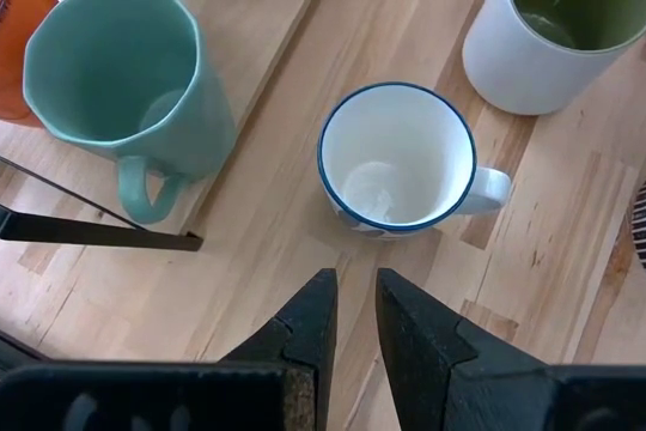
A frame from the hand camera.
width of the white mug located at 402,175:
8.3 centimeters
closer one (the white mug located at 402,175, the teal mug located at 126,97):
the teal mug
